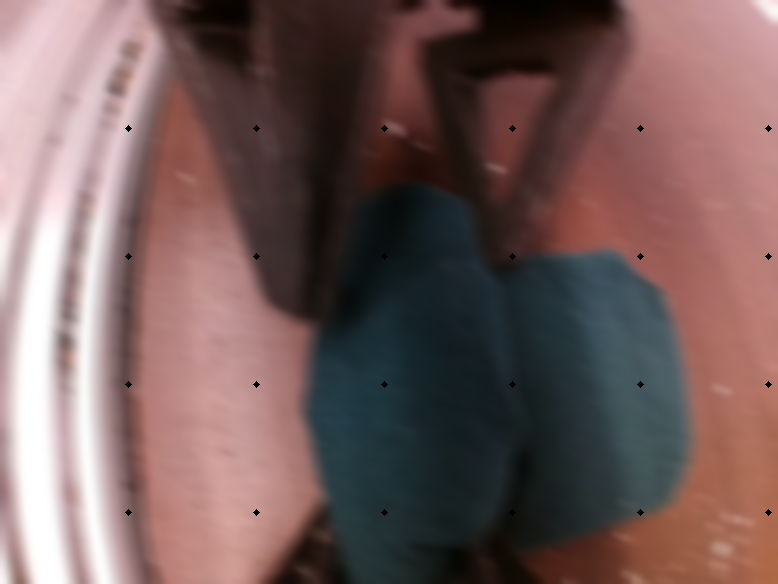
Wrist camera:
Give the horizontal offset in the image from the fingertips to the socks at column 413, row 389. From here, 0.002 m right.
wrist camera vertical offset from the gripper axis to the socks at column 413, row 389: Jog 0.042 m up.
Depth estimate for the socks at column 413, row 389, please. That's 0.072 m.
